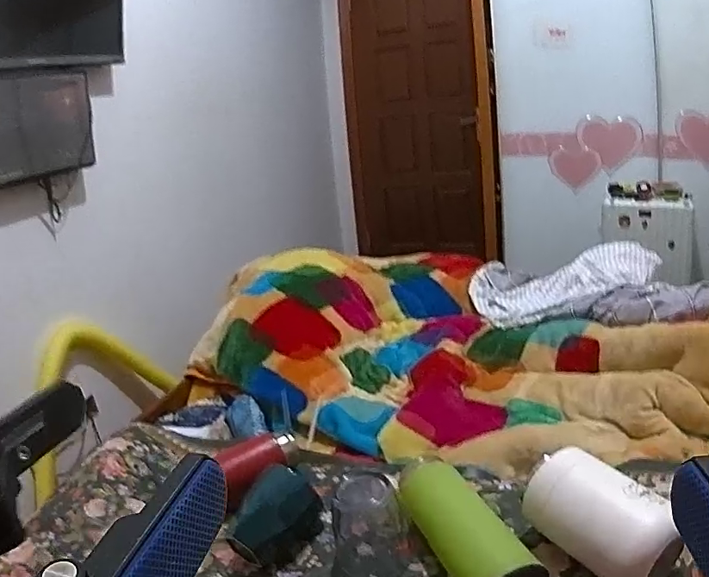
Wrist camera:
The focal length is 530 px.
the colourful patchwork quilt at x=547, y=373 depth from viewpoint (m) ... 0.876
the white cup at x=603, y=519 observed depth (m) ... 0.342
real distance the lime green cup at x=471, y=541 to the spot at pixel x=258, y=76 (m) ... 2.318
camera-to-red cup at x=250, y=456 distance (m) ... 0.545
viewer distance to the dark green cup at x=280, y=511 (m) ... 0.453
